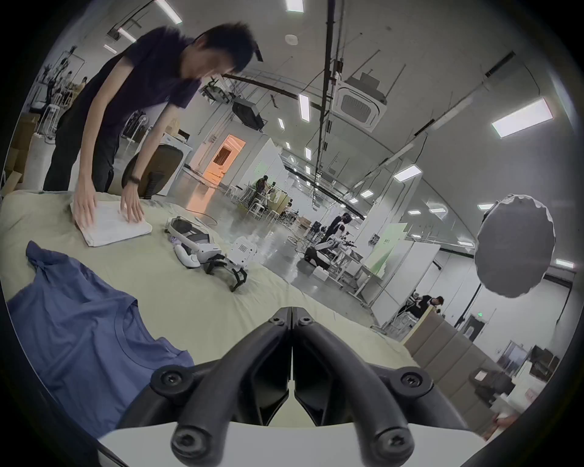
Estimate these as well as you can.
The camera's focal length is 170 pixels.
From the camera's viewpoint, the closer of point <354, 176> and point <409, 341> is point <409, 341>.
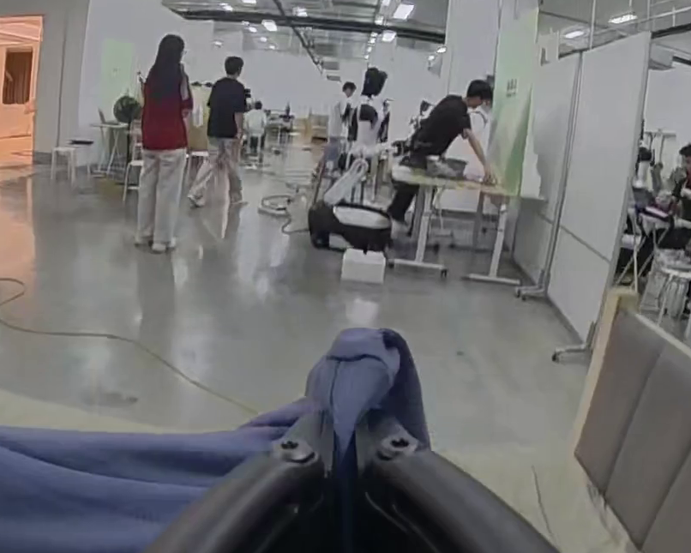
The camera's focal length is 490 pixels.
From the camera's viewpoint, the closer of point <274, 260> and point <565, 322> is point <565, 322>.
